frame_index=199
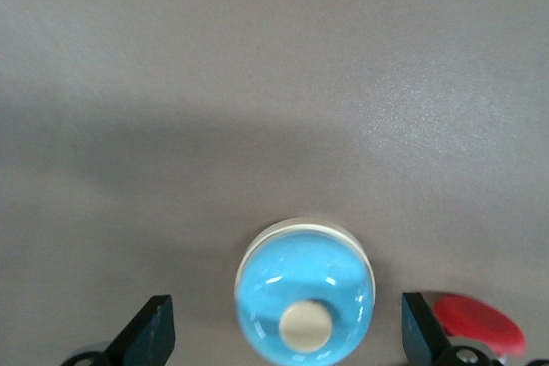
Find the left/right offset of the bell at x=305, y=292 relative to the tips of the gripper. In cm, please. right: 0.8cm
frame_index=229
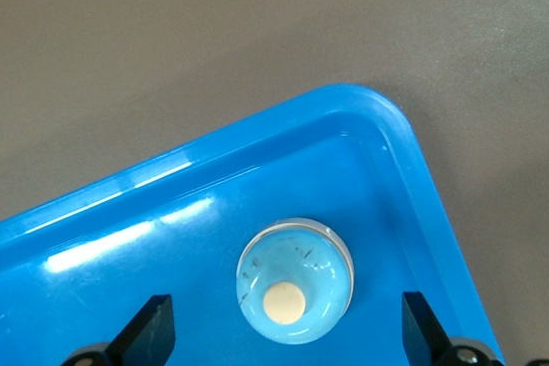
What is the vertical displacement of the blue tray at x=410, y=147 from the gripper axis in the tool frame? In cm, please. up: 6.2cm
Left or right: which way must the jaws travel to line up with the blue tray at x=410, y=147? right
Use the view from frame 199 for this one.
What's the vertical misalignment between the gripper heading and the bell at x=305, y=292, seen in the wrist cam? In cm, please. up: 1.1cm
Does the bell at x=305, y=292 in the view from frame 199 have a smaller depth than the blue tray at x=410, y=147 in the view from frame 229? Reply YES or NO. YES
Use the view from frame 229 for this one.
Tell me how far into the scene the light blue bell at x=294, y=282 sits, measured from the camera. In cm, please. around 18.4cm
